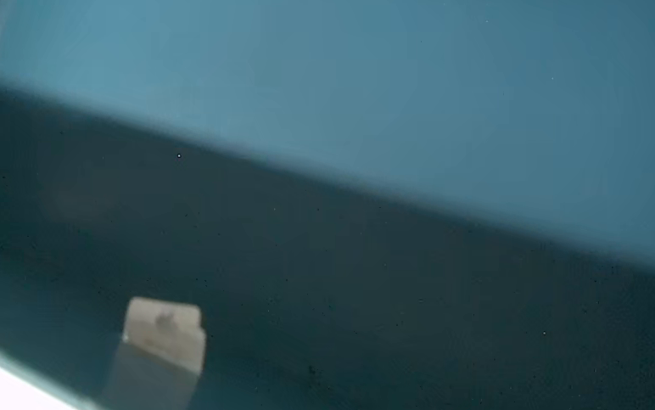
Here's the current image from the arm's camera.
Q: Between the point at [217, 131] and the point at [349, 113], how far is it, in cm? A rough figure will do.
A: Approximately 3 cm.
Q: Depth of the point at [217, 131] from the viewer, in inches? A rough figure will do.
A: Approximately 5 in.
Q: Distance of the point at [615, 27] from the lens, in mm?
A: Approximately 128 mm.
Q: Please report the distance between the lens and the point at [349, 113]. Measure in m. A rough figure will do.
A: Approximately 0.13 m.
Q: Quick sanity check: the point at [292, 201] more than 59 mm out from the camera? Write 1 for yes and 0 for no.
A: 1
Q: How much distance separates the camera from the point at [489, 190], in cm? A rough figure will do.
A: Approximately 13 cm.
